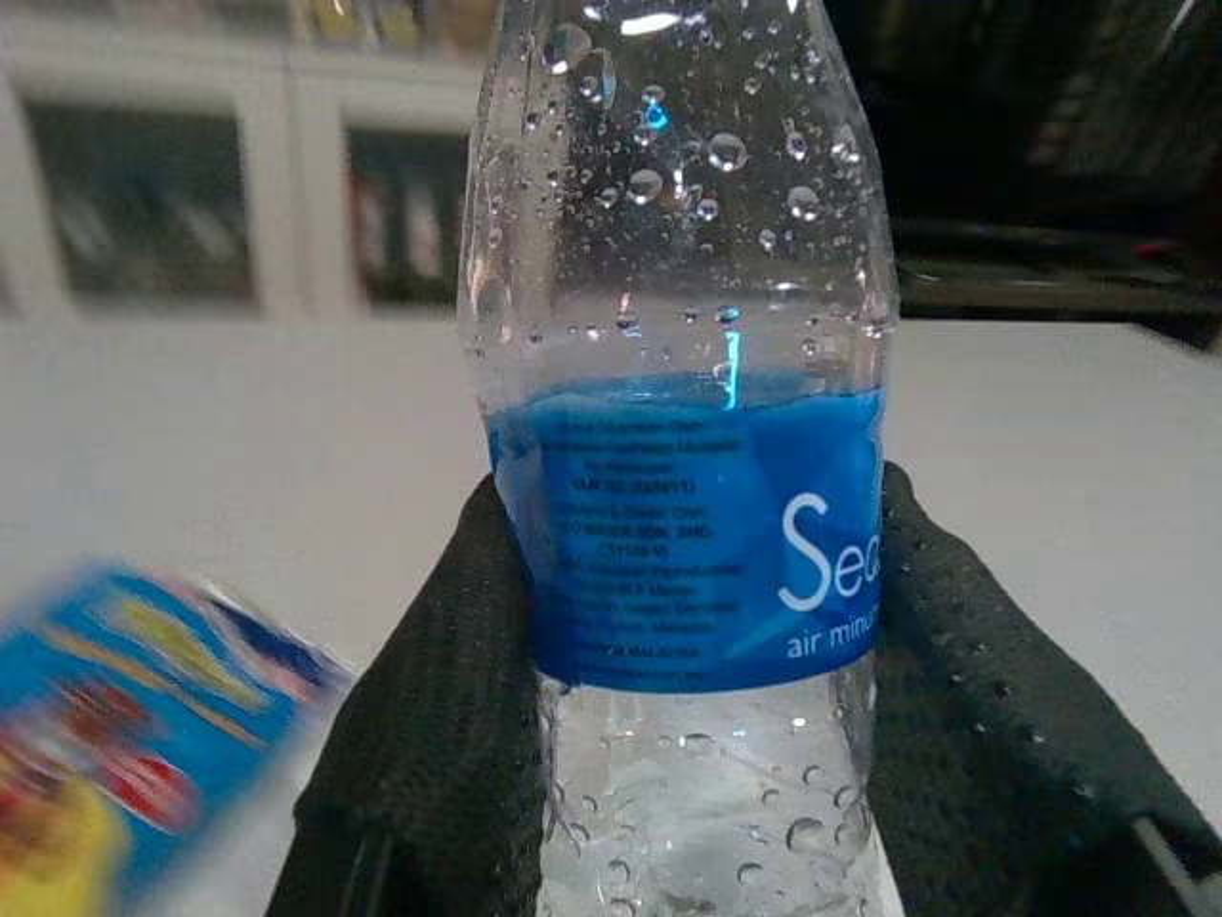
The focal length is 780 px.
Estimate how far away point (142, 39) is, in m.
0.86
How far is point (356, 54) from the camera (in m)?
0.93
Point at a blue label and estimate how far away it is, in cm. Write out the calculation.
Location: (697, 535)
Edges: (518, 531), (878, 539)
Size in the image = √((878 - 518)² + (539 - 531)²) = 360 px
Actual size ≈ 3.4 cm
Distance = focal length · actual size / size in the image = 780 · 3.4 / 360 = 7.4 cm
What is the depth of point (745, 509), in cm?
6.8
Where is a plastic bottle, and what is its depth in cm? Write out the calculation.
Location: (694, 249)
Edges: (493, 458), (879, 458)
Size in the image = 879 - 493 = 386 px
Actual size ≈ 3.7 cm
Distance = focal length · actual size / size in the image = 780 · 3.7 / 386 = 7.5 cm
